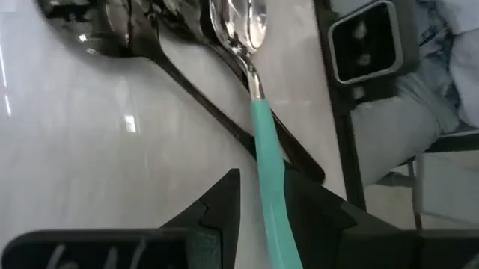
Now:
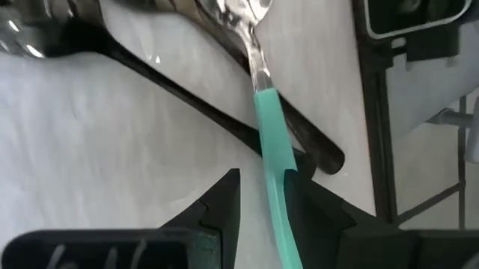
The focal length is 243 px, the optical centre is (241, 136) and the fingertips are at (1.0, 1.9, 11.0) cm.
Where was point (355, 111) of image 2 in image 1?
[330, 141]
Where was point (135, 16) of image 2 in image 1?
[175, 44]
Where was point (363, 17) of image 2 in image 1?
[332, 69]
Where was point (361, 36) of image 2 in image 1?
[331, 83]
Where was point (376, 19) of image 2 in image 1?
[342, 70]
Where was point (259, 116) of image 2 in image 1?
[255, 122]
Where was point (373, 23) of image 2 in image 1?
[340, 73]
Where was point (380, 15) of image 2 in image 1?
[345, 67]
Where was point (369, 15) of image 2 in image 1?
[337, 67]
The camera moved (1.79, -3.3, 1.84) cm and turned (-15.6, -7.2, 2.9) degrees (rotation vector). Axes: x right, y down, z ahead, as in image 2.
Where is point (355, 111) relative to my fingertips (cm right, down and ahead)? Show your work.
Match in image 1: (330, 141)
Lens distortion: small
With the camera's turn undone = (330, 141) rotated by (15.6, 7.2, -2.9) degrees = (369, 66)
Parallax in y = 66 - 111 = -45 px
Pixels from centre = 66 - 136 = -70 px
Depth = (focal length · move down - pixels from centre · move ahead) / parallax = (243 · (-3.3) - (-70) · 1.84) / (-45) = (-801.9 - (-128.8)) / (-45) = -673.1 / (-45) = 15.0 cm
Right of the camera = (x - centre x) · depth / focal length = (355 - 241) · 15.0 / 243 = 7.0 cm
Down from the camera = (y - centre y) · depth / focal length = (111 - 136) · 15.0 / 243 = -1.5 cm
From the fingertips = (right, down, depth) - fingertips = (7.0, -1.5, 15.0) - (1.0, 1.9, 11.0) = (6.0, -3.4, 4.0) cm
Between the fingers? no
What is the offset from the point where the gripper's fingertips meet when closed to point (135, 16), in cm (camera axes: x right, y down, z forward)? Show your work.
Match in image 1: (175, 44)
Lens distortion: small
With the camera's turn undone = (175, 44) rotated by (15.6, 7.2, -2.9) degrees = (193, -35)
Parallax in x = 193 - 135 = 58 px
Pixels from centre = 193 - 241 = -48 px
Depth = (focal length · move right - pixels from centre · move ahead) / parallax = (243 · 1.79 - (-48) · 1.84) / 58 = (434.97 - (-88.32)) / 58 = 523.29 / 58 = 9.0 cm
Right of the camera = (x - centre x) · depth / focal length = (135 - 241) · 9.0 / 243 = -3.9 cm
Down from the camera = (y - centre y) · depth / focal length = (16 - 136) · 9.0 / 243 = -4.4 cm
From the fingertips = (right, down, depth) - fingertips = (-3.9, -4.4, 9.0) - (1.0, 1.9, 11.0) = (-4.9, -6.3, -2.0) cm
Between the fingers? no
